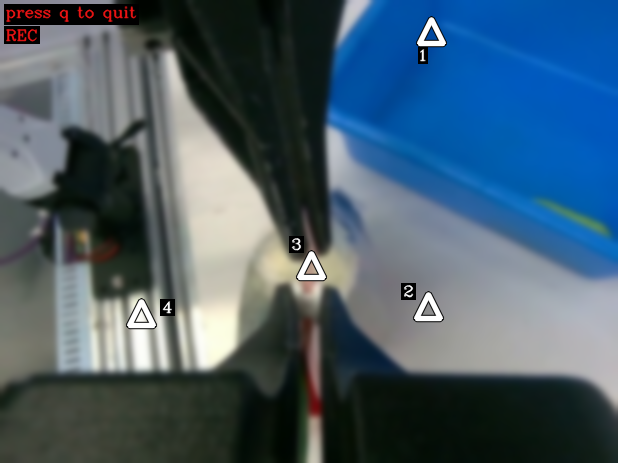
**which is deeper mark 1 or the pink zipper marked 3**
mark 1

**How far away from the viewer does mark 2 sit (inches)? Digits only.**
18.6

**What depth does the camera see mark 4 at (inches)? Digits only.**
19.8

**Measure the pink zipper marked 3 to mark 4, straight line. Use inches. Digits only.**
16.4

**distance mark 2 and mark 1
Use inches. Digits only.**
14.9

